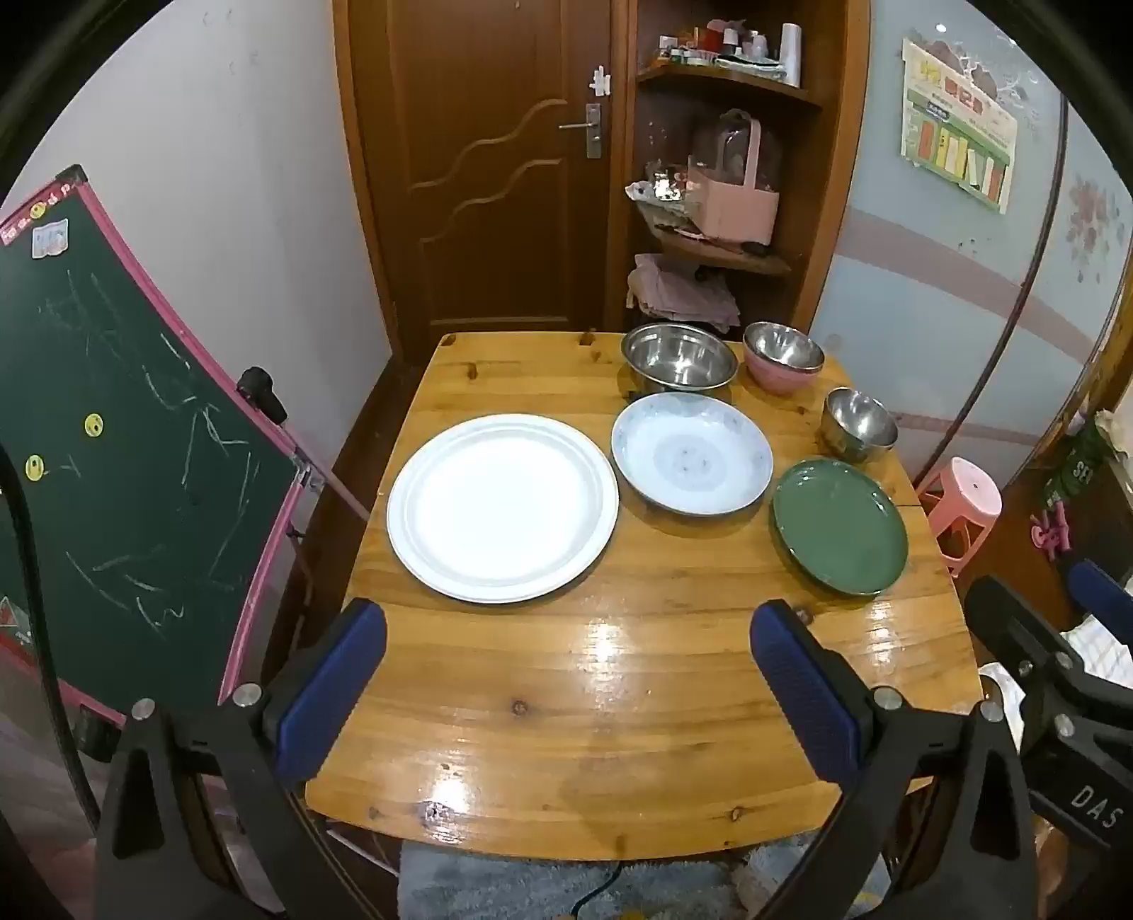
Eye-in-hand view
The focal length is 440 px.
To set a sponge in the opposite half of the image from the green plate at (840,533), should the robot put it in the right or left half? Left.
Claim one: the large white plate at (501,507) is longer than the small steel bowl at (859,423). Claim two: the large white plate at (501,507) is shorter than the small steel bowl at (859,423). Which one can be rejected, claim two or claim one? Claim two.
